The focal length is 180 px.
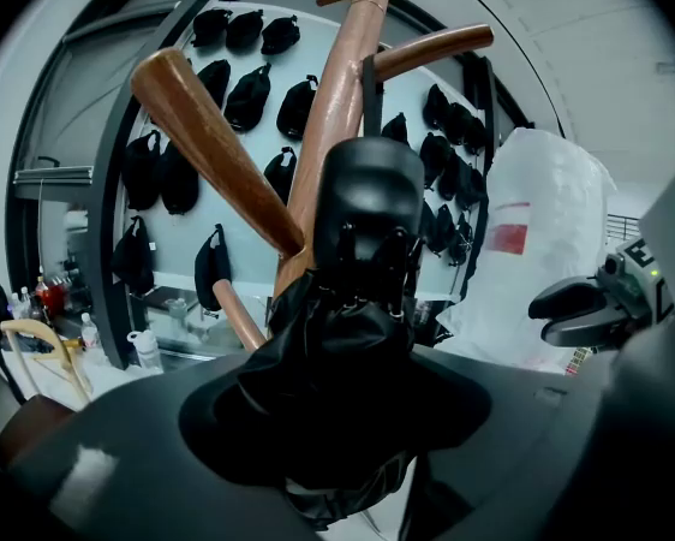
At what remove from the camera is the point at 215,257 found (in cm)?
51.6

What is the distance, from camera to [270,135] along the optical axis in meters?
0.504

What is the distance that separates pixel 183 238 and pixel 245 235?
0.224 metres

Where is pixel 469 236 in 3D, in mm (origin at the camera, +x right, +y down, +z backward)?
(728, -180, -857)

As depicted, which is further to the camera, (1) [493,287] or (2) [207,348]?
(2) [207,348]

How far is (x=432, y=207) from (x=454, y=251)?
27.9cm

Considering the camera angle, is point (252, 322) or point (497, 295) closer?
point (252, 322)

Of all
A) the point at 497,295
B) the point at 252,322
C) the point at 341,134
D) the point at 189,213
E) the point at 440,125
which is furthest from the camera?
the point at 440,125

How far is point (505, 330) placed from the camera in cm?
26.3

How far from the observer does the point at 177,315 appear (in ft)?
2.223

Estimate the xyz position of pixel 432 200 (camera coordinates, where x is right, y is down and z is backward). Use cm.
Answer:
(45.9, -33.3, -76.8)

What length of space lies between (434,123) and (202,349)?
1.507 metres

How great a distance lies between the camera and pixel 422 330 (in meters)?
1.102

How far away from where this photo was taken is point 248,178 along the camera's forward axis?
0.056 meters

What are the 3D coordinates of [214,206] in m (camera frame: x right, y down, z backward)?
(-0.410, -0.207, -0.514)

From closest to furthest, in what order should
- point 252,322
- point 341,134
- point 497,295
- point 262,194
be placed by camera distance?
point 262,194, point 341,134, point 252,322, point 497,295

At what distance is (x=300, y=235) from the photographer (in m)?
0.093

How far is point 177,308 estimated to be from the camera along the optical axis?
0.666 meters

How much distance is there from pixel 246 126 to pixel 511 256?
2.607ft

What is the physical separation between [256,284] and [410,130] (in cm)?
91.8

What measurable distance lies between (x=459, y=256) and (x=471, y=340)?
2.327 feet

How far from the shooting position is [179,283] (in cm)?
53.5

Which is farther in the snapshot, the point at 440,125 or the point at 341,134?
the point at 440,125
